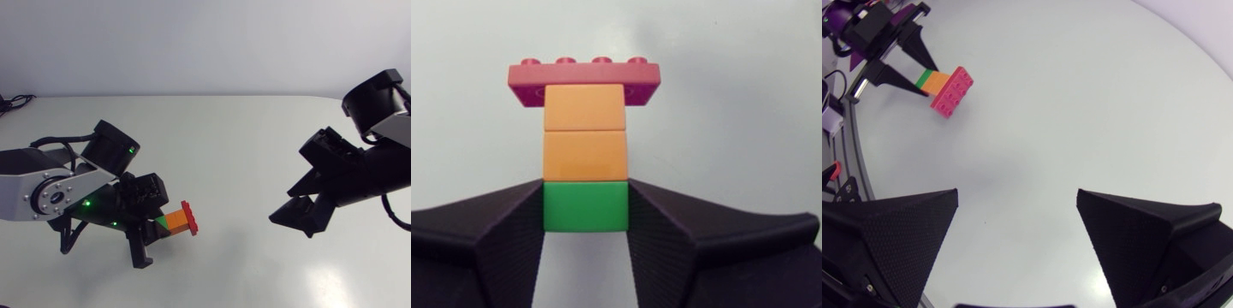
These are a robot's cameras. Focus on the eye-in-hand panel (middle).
How much distance separates the camera from the red plate seen at (586, 73) (metres)? Digits only.
Answer: 0.108
Need the farther of pixel (548, 157) and pixel (637, 135) from the camera.
Answer: pixel (637, 135)
What distance is pixel (611, 306) from the camera at (metres)? Digits only.
Answer: 0.170
So how far away from us is pixel (612, 44) in this picture (metres)? Digits only.
Answer: 0.212
Quick one: how much further out is pixel (639, 94) than pixel (488, 216) (metres)? Digits only.
Answer: 0.064
Find the distance between pixel (654, 25) and the camera. Measure in metres. Digits only.
Answer: 0.216
